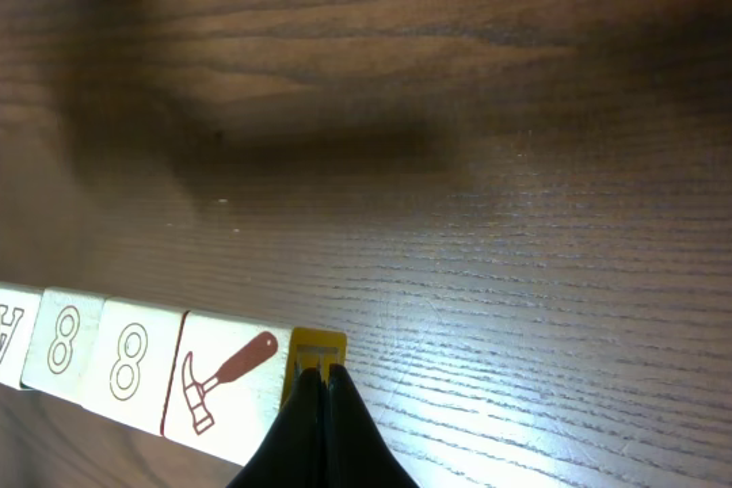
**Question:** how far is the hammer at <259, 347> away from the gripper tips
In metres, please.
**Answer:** 0.018

